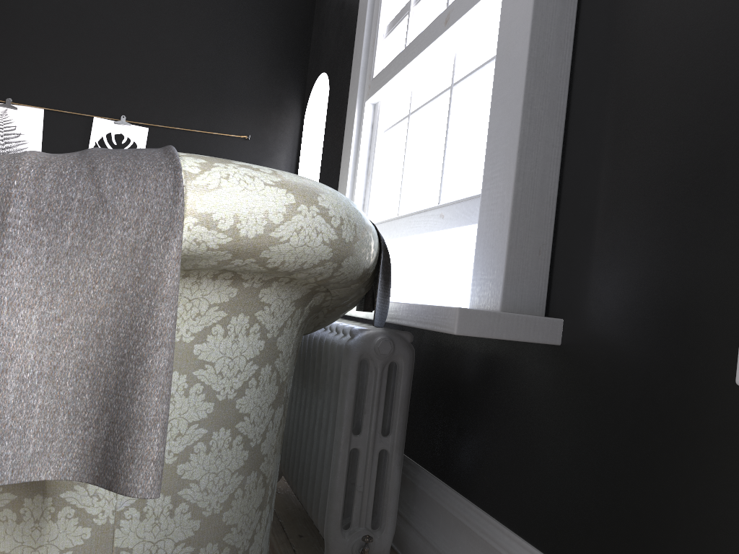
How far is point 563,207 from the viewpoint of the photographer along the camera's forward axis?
1672 millimetres

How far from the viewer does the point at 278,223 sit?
43.9 inches

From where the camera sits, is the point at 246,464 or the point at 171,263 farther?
the point at 246,464

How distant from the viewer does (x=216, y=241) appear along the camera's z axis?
1.06 m

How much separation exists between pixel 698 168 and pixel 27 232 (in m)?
1.20

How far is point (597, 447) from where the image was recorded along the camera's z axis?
1.44 meters

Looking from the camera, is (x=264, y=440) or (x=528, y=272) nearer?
(x=264, y=440)

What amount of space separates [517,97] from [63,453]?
4.42ft

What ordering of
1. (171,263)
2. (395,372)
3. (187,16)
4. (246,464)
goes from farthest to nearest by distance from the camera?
1. (187,16)
2. (395,372)
3. (246,464)
4. (171,263)

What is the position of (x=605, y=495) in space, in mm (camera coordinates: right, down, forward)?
(517, 452, 1403)

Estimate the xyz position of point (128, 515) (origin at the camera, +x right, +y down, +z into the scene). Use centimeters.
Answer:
(-45, 42, 120)

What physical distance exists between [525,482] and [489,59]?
4.37 feet

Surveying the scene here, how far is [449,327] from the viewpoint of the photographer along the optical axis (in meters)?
1.56

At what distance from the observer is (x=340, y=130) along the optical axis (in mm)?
4083

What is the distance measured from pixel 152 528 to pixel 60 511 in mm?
170

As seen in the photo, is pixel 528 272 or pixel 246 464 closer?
pixel 246 464

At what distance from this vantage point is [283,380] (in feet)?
5.01

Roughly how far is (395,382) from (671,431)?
3.49 ft

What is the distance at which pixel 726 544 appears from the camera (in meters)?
1.10

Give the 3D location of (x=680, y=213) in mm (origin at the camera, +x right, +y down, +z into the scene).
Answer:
(626, -154, 1286)

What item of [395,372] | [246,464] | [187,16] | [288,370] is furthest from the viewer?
[187,16]

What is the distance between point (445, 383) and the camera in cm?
222

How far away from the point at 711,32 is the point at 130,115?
4.61 meters
